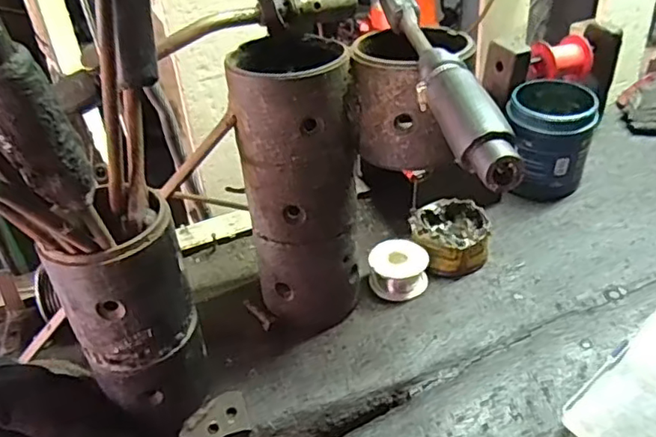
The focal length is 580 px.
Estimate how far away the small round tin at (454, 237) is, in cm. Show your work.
Opposite edges: (411, 234), (490, 234)
Real span ≈ 7.8 cm
Span in the image = 490 - 411 = 79 px
Depth = focal length · real span / span in the image = 580 · 7.8 / 79 = 57.3 cm
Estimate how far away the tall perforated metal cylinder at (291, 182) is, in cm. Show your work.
Opposite edges: (287, 39), (306, 328)
Real span ≈ 23.9 cm
Span in the image = √((306 - 287)² + (328 - 39)²) = 290 px
Depth = focal length · real span / span in the image = 580 · 23.9 / 290 = 47.8 cm
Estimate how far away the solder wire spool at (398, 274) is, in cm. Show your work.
Opposite edges: (398, 238), (398, 302)
Real span ≈ 5.9 cm
Span in the image = 302 - 238 = 64 px
Depth = focal length · real span / span in the image = 580 · 5.9 / 64 = 53.5 cm
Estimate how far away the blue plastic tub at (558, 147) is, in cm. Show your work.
Opposite edges: (552, 79), (552, 201)
Real span ≈ 13.6 cm
Span in the image = 201 - 79 = 122 px
Depth = focal length · real span / span in the image = 580 · 13.6 / 122 = 64.7 cm
